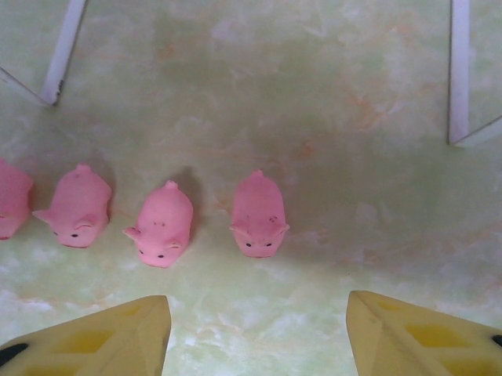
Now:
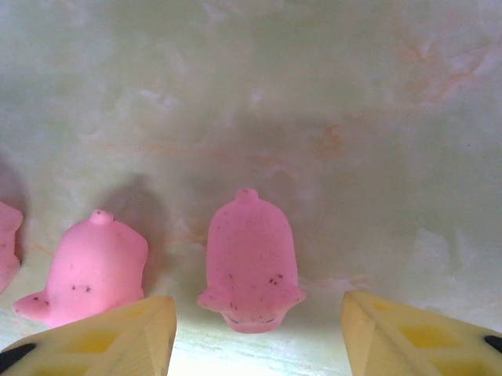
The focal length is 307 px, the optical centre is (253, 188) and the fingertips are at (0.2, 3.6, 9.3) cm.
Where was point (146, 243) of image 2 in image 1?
[192, 207]
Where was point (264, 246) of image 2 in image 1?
[267, 200]
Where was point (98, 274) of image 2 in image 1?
[169, 216]
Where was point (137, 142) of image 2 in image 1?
[186, 147]
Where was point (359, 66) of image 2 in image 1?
[322, 106]
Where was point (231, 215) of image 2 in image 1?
[248, 183]
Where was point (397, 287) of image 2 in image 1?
[346, 236]
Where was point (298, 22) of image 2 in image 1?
[286, 80]
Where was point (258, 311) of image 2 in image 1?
[263, 236]
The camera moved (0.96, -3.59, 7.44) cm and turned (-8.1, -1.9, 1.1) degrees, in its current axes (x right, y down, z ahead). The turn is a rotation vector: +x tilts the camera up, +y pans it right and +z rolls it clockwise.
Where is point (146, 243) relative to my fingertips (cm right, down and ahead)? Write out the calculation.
Same point in image 1: (192, 207)
Lens distortion: small
With the camera's turn undone = (192, 207) rotated by (8.1, 1.9, -1.1) degrees = (202, 165)
Disparity in y = 165 − 243 = -78 px
Pixels from centre = 165 − 188 = -23 px
Depth = (focal length × move down − pixels from centre × move ahead) ÷ disparity = (307 × (-3.59) − (-23) × 7.44) ÷ (-78) = (-1102.13 − (-171.12)) ÷ (-78) = -931.01 ÷ (-78) = 11.9 cm
Right of the camera = (x − centre x) × depth ÷ focal length = (146 − 253) × 11.9 ÷ 307 = -4.1 cm
Down from the camera = (y − centre y) × depth ÷ focal length = (243 − 188) × 11.9 ÷ 307 = 2.1 cm
Offset = (right, down, depth) − fingertips = (-4.1, 2.1, 11.9) − (0.2, 3.6, 9.3) = (-4.3, -1.5, 2.6) cm
If I closed now, would that point be between the fingertips? no
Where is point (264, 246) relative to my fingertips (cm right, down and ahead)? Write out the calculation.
Same point in image 1: (267, 200)
Lens distortion: small
With the camera's turn undone = (267, 200) rotated by (8.1, 1.9, -1.1) degrees = (277, 156)
Disparity in y = 156 − 246 = -90 px
Pixels from centre = 156 − 188 = -32 px
Depth = (focal length × move down − pixels from centre × move ahead) ÷ disparity = (307 × (-3.59) − (-32) × 7.44) ÷ (-90) = (-1102.13 − (-238.08)) ÷ (-90) = -864.05 ÷ (-90) = 9.6 cm
Right of the camera = (x − centre x) × depth ÷ focal length = (264 − 253) × 9.6 ÷ 307 = 0.3 cm
Down from the camera = (y − centre y) × depth ÷ focal length = (246 − 188) × 9.6 ÷ 307 = 1.8 cm
Offset = (right, down, depth) − fingertips = (0.3, 1.8, 9.6) − (0.2, 3.6, 9.3) = (0.1, -1.8, 0.3) cm
If I closed now, would that point be between the fingertips? maybe
